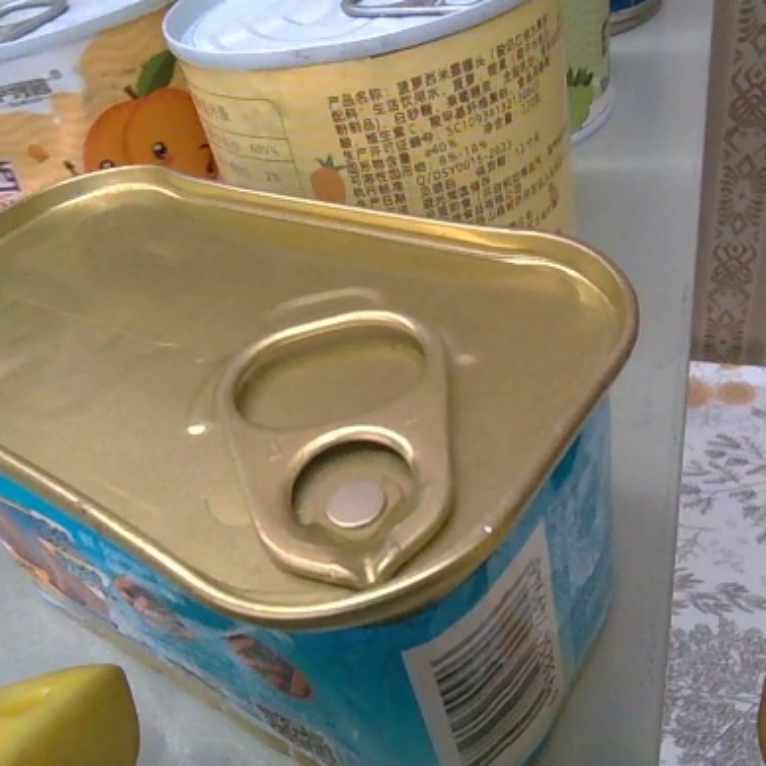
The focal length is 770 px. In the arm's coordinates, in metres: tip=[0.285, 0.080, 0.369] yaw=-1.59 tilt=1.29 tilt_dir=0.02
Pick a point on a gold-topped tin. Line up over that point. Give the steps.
Gold-topped tin: at (257, 464)
Spot straight below the gripper: (449, 697)
Offset right in the image ≈ -0.011 m
Offset up in the image ≈ 0.001 m
Image right, in the arm's axes = (cos(yaw), sin(yaw)) = (cos(-1.59), sin(-1.59)) = (-0.019, -1.000)
Image up, in the arm's axes = (-sin(yaw), cos(yaw)) = (1.000, -0.019)
Move = offset right × image right + offset up × image up = -0.011 × (-0.019, -1.000) + 0.001 × (1.000, -0.019) = (0.001, 0.011) m
Target = tip + move = (0.285, 0.080) + (0.001, 0.011) = (0.286, 0.091) m
Length of the move = √(0.001² + 0.011²) = 0.011 m
Lined up before moving (within 0.02 m)? 0.011 < 0.02, so yes
